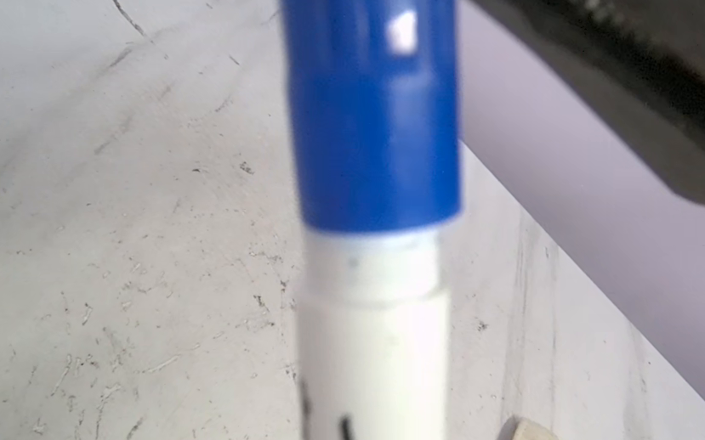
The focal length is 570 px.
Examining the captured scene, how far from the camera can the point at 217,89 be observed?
0.446m

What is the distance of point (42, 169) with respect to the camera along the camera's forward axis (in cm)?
32.2

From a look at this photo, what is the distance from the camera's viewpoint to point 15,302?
0.264 meters

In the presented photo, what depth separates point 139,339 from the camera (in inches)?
11.08

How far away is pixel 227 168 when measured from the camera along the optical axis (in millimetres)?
395

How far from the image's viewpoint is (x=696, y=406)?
498mm

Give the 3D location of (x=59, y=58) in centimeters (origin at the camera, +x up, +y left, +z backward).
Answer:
(9.2, 18.2, -38.4)

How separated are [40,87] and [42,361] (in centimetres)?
17.5

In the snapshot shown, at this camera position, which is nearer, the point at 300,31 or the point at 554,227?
the point at 300,31

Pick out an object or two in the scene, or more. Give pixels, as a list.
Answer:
- blue cap (368, 53)

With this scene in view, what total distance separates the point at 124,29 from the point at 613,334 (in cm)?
46.3

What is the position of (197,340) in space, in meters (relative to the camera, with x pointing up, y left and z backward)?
(-0.059, 0.079, -0.296)

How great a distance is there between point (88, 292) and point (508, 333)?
0.956 ft

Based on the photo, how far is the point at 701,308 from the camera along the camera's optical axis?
1.819ft

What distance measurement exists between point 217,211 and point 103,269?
0.276 feet

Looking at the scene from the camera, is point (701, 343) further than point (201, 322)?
Yes

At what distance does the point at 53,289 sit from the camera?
0.278 metres
